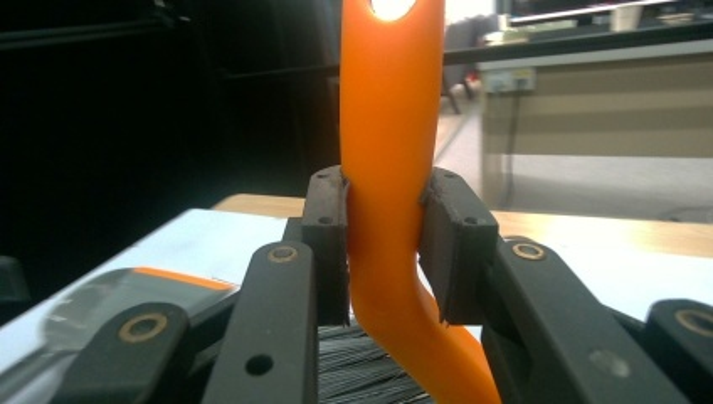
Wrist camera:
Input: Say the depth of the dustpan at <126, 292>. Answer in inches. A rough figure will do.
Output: ~18 in
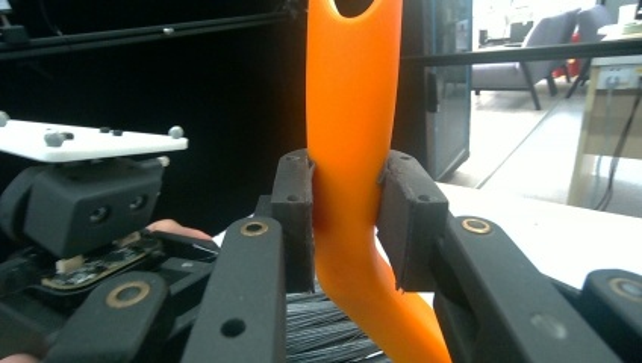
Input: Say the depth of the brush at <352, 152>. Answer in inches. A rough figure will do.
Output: ~4 in
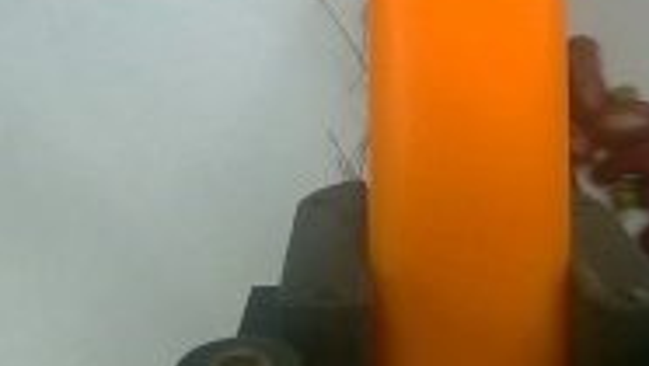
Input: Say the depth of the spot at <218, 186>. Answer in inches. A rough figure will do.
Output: ~7 in
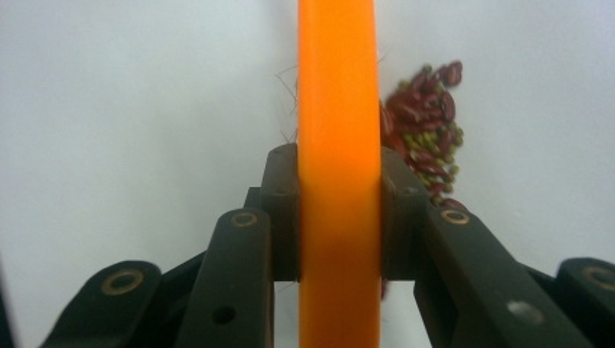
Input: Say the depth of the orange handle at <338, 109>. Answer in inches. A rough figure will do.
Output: ~3 in
